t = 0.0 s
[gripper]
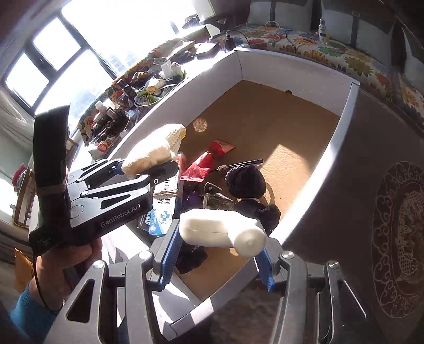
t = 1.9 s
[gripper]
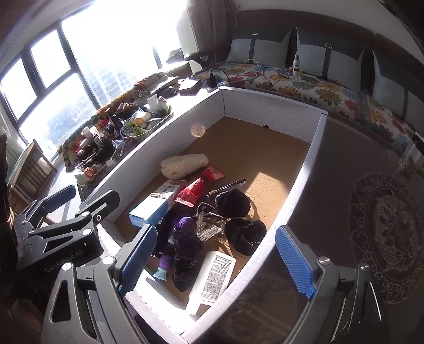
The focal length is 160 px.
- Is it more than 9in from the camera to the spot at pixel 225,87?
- yes
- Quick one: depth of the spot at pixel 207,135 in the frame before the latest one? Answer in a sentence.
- Measured from the camera, the spot at pixel 207,135 in the frame before the latest one is 13.0in away.
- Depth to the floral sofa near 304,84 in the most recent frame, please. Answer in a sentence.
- From the lens, the floral sofa near 304,84 in the most recent frame is about 29.1in away.
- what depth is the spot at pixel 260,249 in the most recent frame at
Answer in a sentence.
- The depth of the spot at pixel 260,249 in the most recent frame is 6.1in.
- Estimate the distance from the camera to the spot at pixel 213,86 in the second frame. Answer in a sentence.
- The spot at pixel 213,86 in the second frame is at a depth of 29.6in.
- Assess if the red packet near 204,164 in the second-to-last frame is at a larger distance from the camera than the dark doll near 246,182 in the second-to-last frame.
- yes
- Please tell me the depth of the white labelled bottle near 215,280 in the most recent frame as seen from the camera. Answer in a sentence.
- Seen from the camera, the white labelled bottle near 215,280 in the most recent frame lies at a depth of 7.9in.
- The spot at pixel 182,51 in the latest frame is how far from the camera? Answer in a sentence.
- Seen from the camera, the spot at pixel 182,51 in the latest frame lies at a depth of 58.1in.
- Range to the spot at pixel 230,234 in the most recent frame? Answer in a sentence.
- The spot at pixel 230,234 in the most recent frame appears at a camera distance of 9.3in.
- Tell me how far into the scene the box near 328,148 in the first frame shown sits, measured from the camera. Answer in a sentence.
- The distance from the camera to the box near 328,148 in the first frame shown is 5.7in.
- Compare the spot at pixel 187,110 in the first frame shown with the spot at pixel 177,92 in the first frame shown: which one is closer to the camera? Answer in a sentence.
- Of the spot at pixel 187,110 in the first frame shown and the spot at pixel 177,92 in the first frame shown, nearest the camera position is the spot at pixel 177,92 in the first frame shown.
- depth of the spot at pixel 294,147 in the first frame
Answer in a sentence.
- The camera depth at the spot at pixel 294,147 in the first frame is 10.2in.
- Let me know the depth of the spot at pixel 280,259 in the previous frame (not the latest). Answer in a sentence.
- From the look of it, the spot at pixel 280,259 in the previous frame (not the latest) is 2.9in from the camera.
